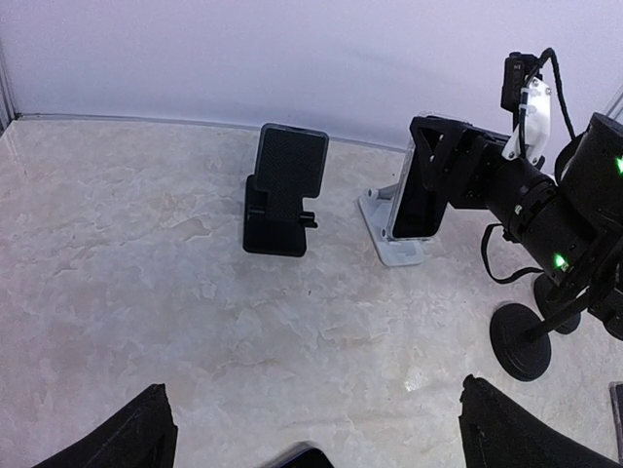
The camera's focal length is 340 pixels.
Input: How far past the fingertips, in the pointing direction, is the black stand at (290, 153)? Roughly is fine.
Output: 27 centimetres
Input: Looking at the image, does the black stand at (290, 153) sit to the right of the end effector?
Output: Nope
